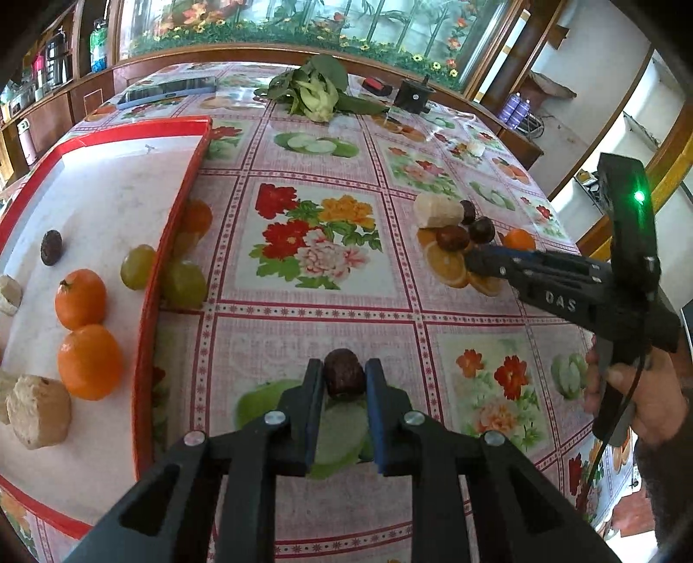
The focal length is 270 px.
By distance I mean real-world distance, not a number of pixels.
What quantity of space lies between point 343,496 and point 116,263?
180 mm

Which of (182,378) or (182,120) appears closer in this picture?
(182,378)

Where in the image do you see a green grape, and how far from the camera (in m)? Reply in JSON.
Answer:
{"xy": [137, 267], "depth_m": 0.107}

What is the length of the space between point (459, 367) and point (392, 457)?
105 millimetres

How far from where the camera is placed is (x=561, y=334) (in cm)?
20.5

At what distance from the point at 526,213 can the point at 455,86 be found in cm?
122.3

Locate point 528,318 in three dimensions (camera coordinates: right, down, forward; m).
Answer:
(0.169, 0.018, 0.199)

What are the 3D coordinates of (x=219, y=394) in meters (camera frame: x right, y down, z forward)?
(-0.058, 0.045, 0.109)

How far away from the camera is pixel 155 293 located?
10.0cm

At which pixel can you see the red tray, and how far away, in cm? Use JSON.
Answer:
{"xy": [171, 226], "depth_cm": 11.4}

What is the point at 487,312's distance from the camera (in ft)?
0.608

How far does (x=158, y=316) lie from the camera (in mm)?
117

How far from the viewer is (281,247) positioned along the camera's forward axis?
16.0 centimetres

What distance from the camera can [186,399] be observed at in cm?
10.2

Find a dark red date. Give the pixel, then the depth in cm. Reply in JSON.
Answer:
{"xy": [345, 375], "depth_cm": 11.3}

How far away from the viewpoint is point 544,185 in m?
1.145

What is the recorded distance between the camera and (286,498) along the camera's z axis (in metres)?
0.092

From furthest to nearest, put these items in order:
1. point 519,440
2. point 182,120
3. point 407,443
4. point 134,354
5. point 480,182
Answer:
point 480,182
point 182,120
point 519,440
point 134,354
point 407,443

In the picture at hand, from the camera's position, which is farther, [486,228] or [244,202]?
[486,228]

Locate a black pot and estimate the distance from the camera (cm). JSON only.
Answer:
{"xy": [412, 95], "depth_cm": 37.5}

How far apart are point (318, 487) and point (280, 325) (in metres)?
0.083
